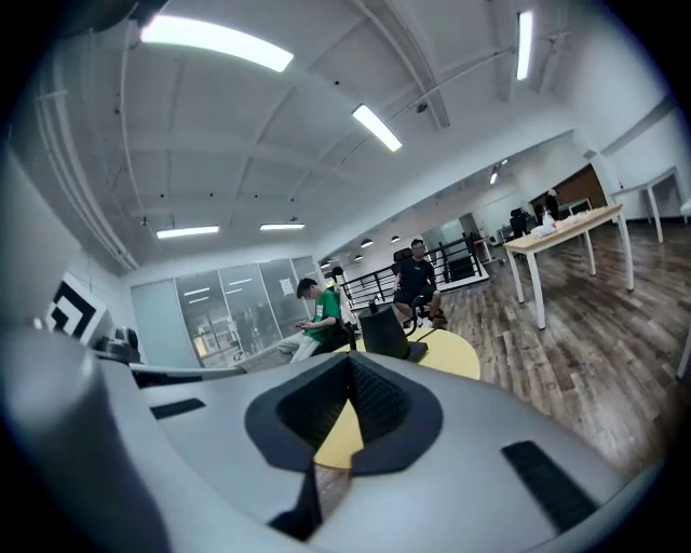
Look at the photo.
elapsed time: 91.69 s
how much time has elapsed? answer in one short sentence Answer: 91.69 s have elapsed.
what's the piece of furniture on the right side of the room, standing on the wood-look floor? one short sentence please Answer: it's a table with a light wooden top and white legs.
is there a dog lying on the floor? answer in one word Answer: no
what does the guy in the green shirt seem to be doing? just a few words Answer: sitting and looking at a phone
point <224, 188> or the point at pixel <382, 328> nearer to camera Answer: point at pixel <382, 328>
